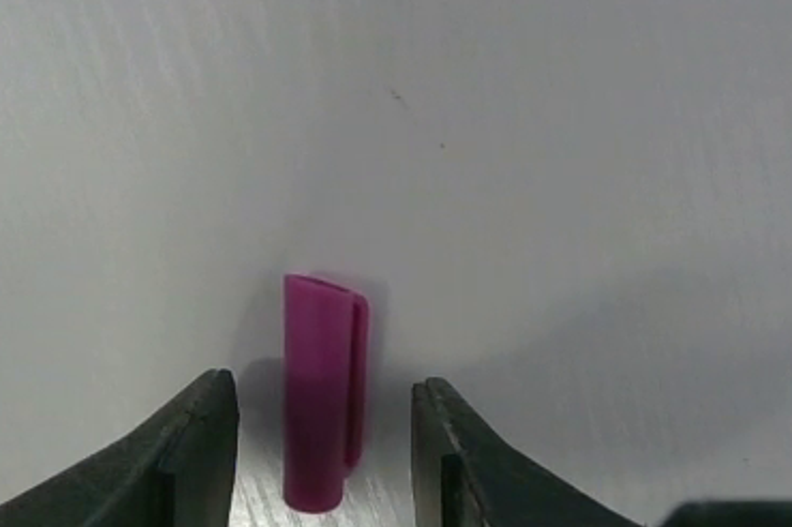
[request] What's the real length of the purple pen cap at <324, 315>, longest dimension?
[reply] 4.2 cm
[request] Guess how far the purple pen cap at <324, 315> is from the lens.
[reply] 14.6 cm
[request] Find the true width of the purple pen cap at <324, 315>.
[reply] 1.4 cm
